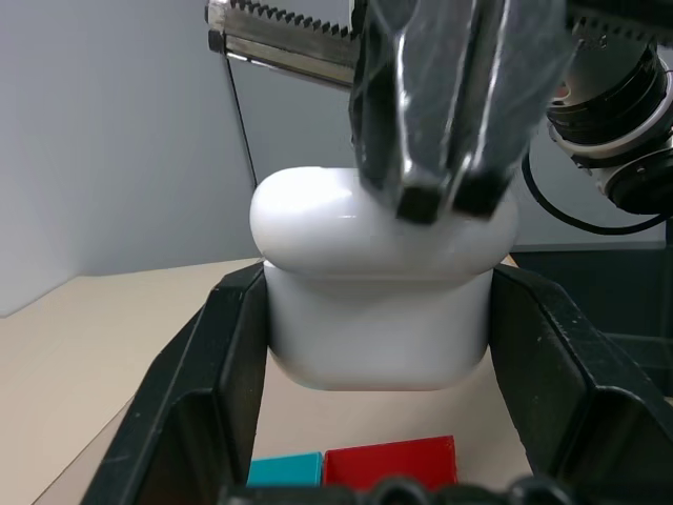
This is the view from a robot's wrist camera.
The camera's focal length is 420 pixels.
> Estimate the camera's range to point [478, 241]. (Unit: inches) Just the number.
2.7
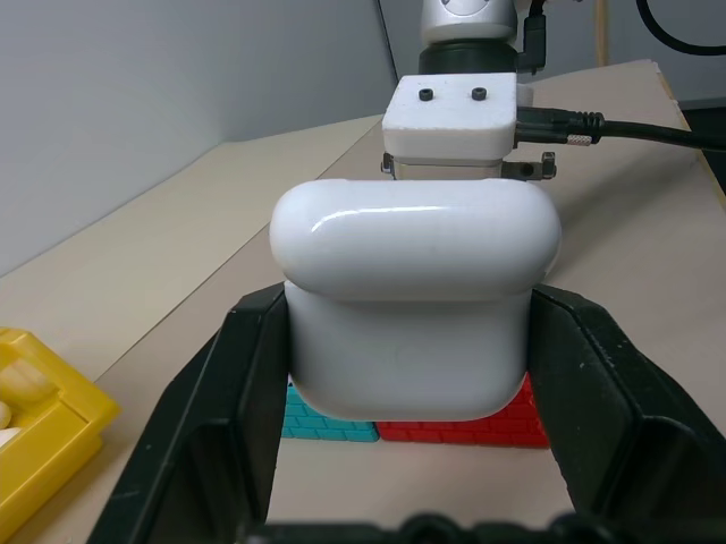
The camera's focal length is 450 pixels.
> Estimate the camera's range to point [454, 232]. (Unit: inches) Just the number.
2.9
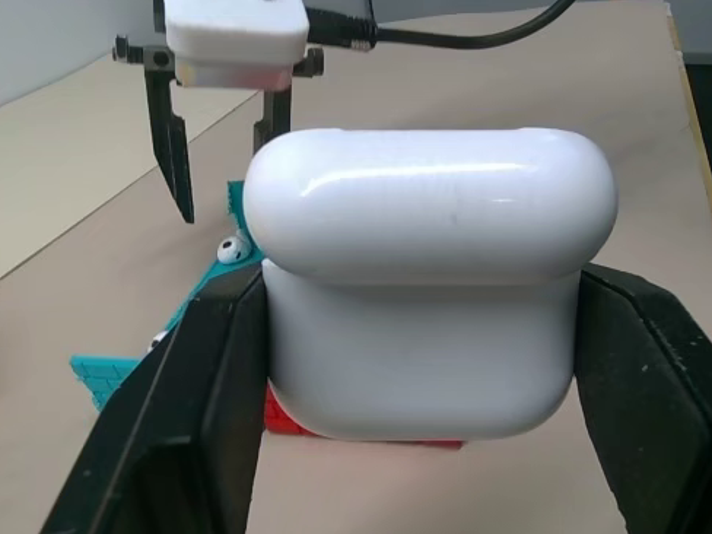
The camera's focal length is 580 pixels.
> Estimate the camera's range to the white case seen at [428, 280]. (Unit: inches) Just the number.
3.1
